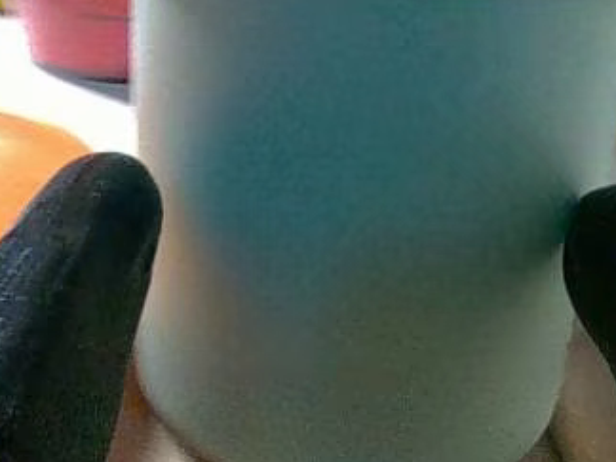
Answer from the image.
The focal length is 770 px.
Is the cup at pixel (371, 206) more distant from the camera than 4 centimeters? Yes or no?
Yes.
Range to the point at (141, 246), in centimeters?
Close to 9.4 centimeters.
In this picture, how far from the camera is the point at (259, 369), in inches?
About 4.4 inches from the camera.
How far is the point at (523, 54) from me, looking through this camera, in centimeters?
Somewhere near 9.1 centimeters.
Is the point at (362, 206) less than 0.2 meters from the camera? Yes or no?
Yes.
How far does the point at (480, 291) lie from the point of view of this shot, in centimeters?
I'd estimate 10.4 centimeters.
